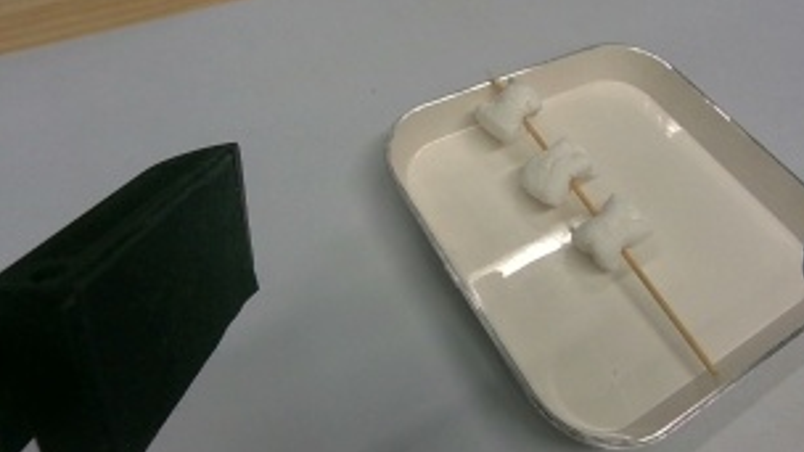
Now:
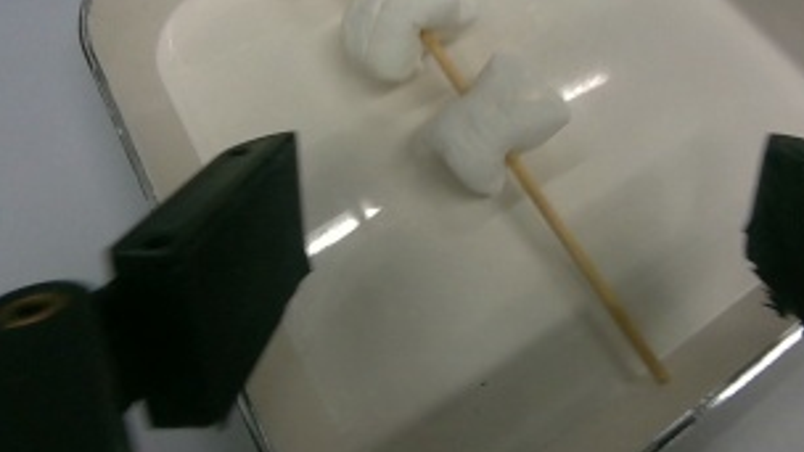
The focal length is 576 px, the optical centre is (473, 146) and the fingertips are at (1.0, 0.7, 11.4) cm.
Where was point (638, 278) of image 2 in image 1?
[698, 319]
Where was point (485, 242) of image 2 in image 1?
[608, 298]
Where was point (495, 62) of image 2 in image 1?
[614, 197]
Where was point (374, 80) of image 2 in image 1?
[540, 204]
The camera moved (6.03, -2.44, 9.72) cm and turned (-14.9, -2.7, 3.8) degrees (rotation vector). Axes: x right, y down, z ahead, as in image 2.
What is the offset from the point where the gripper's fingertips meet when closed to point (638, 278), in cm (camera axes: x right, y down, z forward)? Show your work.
Same point in image 1: (698, 319)
Lens distortion: small
Corrected for the turn = (698, 319) rotated by (14.9, 2.7, -3.8) degrees = (726, 151)
Shift in y = 151 - 278 = -127 px
Pixels from centre = 151 - 146 = 5 px
Depth = (focal length * move down - pixels from centre * move ahead) / shift = (576 * (-2.44) - 5 * 9.72) / (-127) = (-1405.44 - 48.6) / (-127) = -1454.04 / (-127) = 11.4 cm
Right of the camera = (x - centre x) * depth / focal length = (638 - 473) * 11.4 / 576 = 3.3 cm
Down from the camera = (y - centre y) * depth / focal length = (278 - 146) * 11.4 / 576 = 2.6 cm
Offset = (right, down, depth) - fingertips = (3.3, 2.6, 11.4) - (1.0, 0.7, 11.4) = (2.3, 1.9, 0.0) cm
Would the fingertips close on that exact spot? no
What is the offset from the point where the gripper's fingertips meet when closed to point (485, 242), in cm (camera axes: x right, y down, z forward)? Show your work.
Same point in image 1: (608, 298)
Lens distortion: small
Corrected for the turn = (608, 298) rotated by (14.9, 2.7, -3.8) degrees = (637, 136)
Shift in x = 637 - 485 = 152 px
Pixels from centre = 637 - 473 = 164 px
Depth = (focal length * move right - pixels from centre * move ahead) / shift = (576 * 6.03 - 164 * 9.72) / 152 = (3473.28 - 1594.08) / 152 = 1879.2 / 152 = 12.4 cm
Right of the camera = (x - centre x) * depth / focal length = (485 - 473) * 12.4 / 576 = 0.3 cm
Down from the camera = (y - centre y) * depth / focal length = (242 - 146) * 12.4 / 576 = 2.1 cm
Offset = (right, down, depth) - fingertips = (0.3, 2.1, 12.4) - (1.0, 0.7, 11.4) = (-0.7, 1.4, 1.0) cm
Would the fingertips close on that exact spot? maybe
